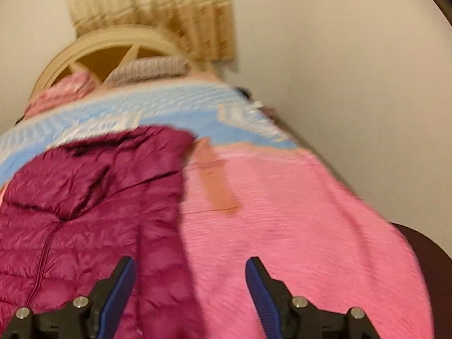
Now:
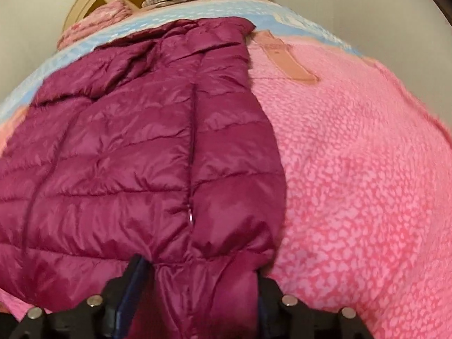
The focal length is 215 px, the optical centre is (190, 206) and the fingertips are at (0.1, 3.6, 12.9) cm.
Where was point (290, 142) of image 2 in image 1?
[202, 281]
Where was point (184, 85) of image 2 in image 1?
[131, 226]
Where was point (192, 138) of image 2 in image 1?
[138, 279]
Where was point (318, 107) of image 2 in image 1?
[230, 242]
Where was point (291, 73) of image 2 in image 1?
[216, 202]
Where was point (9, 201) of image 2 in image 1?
[2, 301]
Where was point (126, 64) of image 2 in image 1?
[86, 193]
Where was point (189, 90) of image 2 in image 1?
[134, 232]
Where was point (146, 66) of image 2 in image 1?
[102, 192]
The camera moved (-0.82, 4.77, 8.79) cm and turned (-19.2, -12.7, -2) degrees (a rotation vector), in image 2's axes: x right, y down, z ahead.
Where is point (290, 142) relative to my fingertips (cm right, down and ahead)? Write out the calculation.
Same point in image 1: (202, 281)
Lens distortion: too large to triangulate
Depth ≈ 13.6 cm
Right of the camera ≈ 7.1 cm
Down from the camera ≈ -4.6 cm
From the fingertips = (right, down, depth) - fingertips = (7.1, -4.6, 13.6) - (0.1, 3.6, 12.9) = (7.0, -8.2, 0.7) cm
If I closed now, would that point be between the fingertips? no
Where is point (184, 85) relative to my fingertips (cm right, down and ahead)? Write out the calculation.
Same point in image 1: (131, 226)
Lens distortion: too large to triangulate
Depth ≈ 17.9 cm
Right of the camera ≈ -0.6 cm
Down from the camera ≈ -11.5 cm
From the fingertips = (right, down, depth) - fingertips = (-0.6, -11.5, 17.9) - (0.1, 3.6, 12.9) = (-0.7, -15.1, 5.0) cm
If I closed now, would that point be between the fingertips? no
